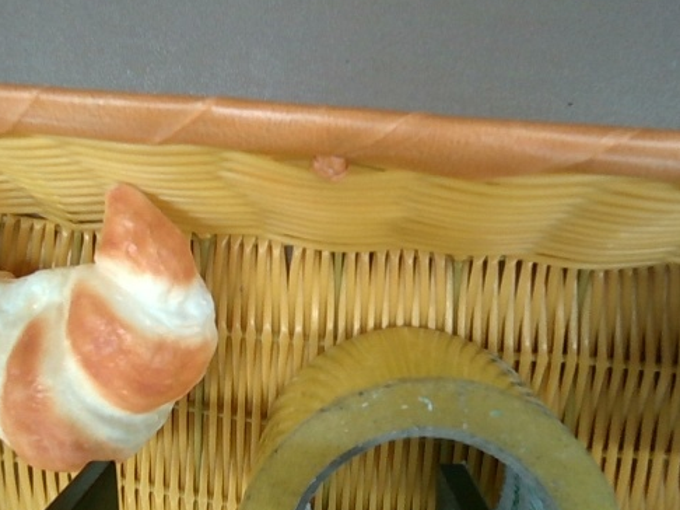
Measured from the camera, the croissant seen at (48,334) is 0.15 m away.
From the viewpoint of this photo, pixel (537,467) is 0.14 m away.
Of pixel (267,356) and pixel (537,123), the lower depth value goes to pixel (537,123).
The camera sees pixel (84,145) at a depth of 0.13 m.
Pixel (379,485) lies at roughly 0.20 m from the camera.
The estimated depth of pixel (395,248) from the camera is 0.19 m.
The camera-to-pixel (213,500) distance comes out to 0.20 m.
